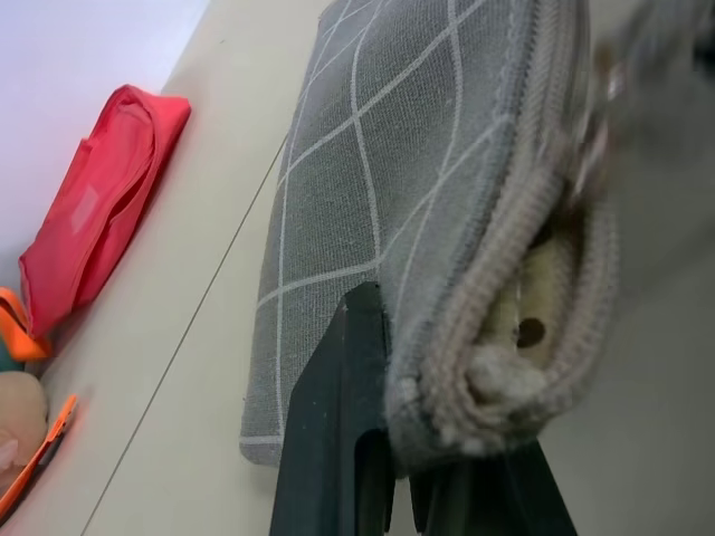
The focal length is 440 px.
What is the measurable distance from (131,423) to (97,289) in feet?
0.619

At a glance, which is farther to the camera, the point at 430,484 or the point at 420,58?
the point at 420,58

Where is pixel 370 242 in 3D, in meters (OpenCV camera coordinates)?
(0.003, -0.006, 0.104)

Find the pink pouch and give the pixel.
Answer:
(96,201)

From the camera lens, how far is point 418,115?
100 mm

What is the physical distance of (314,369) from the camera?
0.239ft

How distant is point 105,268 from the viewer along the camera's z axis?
0.385 metres

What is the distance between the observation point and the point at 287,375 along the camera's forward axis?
11.1 cm

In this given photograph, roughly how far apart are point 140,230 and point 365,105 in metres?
0.350

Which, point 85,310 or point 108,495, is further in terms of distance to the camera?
point 85,310

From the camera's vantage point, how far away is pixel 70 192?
51.0cm

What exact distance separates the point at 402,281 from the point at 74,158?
2.060 feet

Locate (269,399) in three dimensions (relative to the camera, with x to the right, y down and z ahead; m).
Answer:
(-0.023, 0.034, 0.115)

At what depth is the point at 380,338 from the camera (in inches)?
2.62

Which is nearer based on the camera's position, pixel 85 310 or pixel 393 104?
pixel 393 104

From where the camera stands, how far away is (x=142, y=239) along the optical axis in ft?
1.270

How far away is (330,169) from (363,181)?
1.4cm

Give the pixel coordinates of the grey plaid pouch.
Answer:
[413,178]

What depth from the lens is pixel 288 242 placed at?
12.6 centimetres
